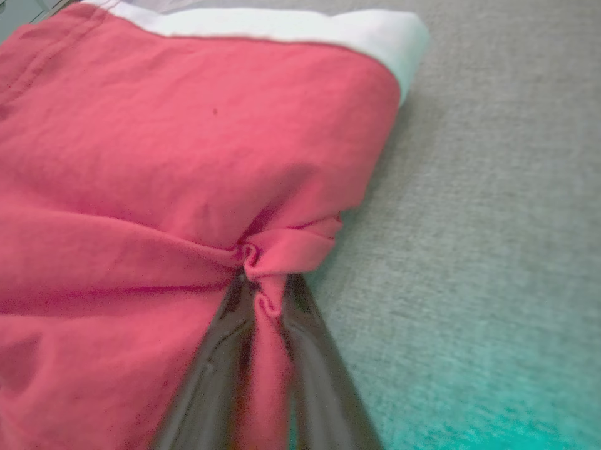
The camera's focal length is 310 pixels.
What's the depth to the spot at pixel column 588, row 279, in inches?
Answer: The depth is 2.9 inches.
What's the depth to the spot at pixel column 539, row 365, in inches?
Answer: The depth is 2.7 inches.
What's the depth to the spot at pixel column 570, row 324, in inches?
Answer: The depth is 2.7 inches.
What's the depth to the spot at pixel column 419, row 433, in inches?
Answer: The depth is 2.6 inches.
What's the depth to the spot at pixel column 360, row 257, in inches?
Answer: The depth is 3.6 inches.
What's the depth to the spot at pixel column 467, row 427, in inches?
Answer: The depth is 2.6 inches.
